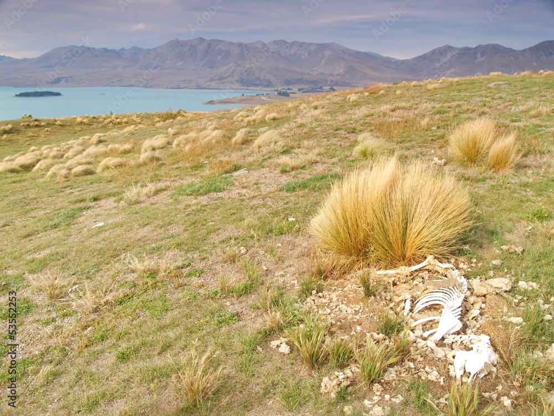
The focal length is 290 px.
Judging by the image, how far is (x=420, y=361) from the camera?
2346mm

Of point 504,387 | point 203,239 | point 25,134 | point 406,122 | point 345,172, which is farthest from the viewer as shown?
point 25,134

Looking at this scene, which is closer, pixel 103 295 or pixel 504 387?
pixel 504 387

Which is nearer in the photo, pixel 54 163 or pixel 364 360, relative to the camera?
pixel 364 360

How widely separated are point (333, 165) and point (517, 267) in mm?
5548

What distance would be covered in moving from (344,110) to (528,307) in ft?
52.1

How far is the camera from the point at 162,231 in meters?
5.53

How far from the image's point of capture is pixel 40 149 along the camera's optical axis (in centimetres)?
2188

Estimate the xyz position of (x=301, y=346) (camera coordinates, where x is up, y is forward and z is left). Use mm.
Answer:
(-1212, 2557, -216)

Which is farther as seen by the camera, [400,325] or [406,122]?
[406,122]

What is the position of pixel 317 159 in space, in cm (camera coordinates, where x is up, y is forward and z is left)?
(145, 875, -122)

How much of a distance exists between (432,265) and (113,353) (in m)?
3.44

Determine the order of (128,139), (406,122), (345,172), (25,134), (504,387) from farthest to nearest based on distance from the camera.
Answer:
(25,134), (128,139), (406,122), (345,172), (504,387)

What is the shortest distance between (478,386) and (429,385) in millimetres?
320

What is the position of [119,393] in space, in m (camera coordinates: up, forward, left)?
(-1.49, 2.35, 1.26)

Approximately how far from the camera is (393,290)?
3170 mm

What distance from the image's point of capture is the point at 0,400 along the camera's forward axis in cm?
238

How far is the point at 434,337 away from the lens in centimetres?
249

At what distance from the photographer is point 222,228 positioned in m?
5.38

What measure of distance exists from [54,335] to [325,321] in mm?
2837

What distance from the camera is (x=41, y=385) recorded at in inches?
98.5

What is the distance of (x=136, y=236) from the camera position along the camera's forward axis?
5406 mm

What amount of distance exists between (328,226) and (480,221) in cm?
227
